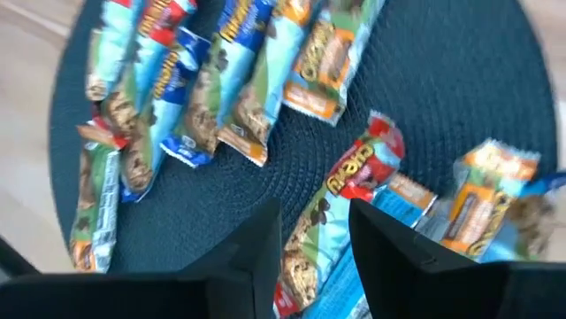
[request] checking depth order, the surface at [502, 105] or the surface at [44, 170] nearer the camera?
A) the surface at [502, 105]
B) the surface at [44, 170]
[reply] A
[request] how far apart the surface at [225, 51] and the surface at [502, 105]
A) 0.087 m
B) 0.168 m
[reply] B
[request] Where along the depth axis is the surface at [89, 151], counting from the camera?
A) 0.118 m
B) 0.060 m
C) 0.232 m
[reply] C
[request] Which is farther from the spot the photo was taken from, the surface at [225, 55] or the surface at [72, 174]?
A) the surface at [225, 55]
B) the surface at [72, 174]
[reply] B
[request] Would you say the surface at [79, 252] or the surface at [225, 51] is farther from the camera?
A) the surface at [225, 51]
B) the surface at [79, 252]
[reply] B
